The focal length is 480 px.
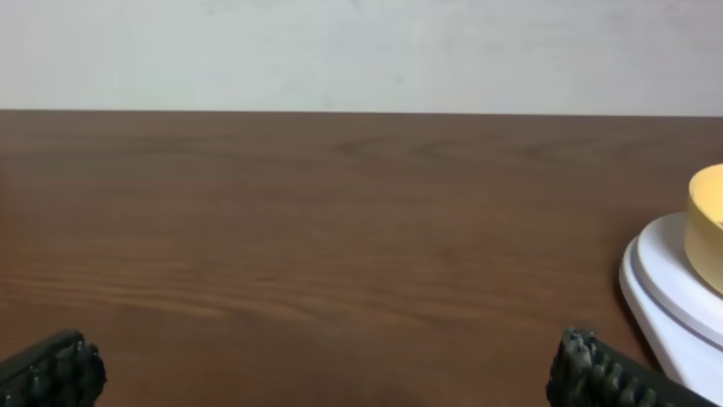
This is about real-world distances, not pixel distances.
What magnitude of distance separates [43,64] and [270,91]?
290 mm

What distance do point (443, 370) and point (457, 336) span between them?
1.15 inches

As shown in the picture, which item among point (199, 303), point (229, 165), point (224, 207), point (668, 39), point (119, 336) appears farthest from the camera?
point (668, 39)

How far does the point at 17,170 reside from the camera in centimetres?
47.6

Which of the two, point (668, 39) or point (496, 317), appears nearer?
point (496, 317)

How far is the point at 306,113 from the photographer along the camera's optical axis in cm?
60.3

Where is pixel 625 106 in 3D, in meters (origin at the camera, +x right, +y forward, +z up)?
(0.324, 0.609, 0.120)

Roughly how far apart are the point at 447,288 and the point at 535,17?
1.192ft

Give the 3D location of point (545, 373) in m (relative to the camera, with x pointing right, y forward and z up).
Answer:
(0.106, 0.288, -0.098)

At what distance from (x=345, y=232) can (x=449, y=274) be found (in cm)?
9.2

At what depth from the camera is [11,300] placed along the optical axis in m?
0.32

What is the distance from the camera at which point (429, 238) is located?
39.4cm

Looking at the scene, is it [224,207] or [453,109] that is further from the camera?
[453,109]

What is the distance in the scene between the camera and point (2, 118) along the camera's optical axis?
58.4 centimetres

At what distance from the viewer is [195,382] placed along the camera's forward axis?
27.3 cm

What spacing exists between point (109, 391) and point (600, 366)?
268 mm

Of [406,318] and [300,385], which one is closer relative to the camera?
[300,385]

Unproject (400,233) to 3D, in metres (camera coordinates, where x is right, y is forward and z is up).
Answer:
(0.031, 0.399, -0.025)

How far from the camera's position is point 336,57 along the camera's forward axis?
0.57 m

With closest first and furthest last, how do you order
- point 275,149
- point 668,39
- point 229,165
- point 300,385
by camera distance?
point 300,385, point 229,165, point 275,149, point 668,39

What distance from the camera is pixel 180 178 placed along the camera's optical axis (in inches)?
18.27

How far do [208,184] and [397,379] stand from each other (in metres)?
0.27

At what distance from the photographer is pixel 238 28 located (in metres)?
0.55
